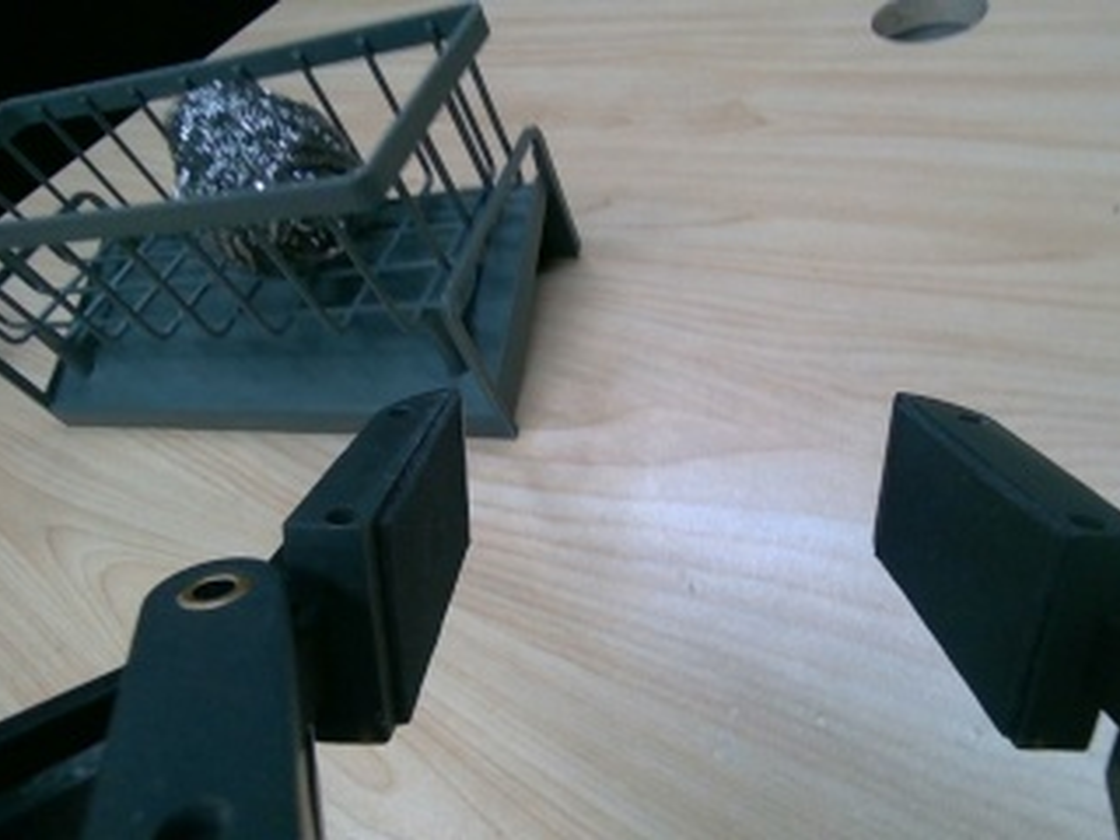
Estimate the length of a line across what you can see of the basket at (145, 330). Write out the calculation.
Actual span ~ 13.7 cm
Edges: (185, 63), (262, 430)
Apparent span = sqrt((262 - 185)**2 + (430 - 63)**2) = 375 px
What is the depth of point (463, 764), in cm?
19.4
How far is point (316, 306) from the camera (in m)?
0.252
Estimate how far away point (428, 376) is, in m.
0.259
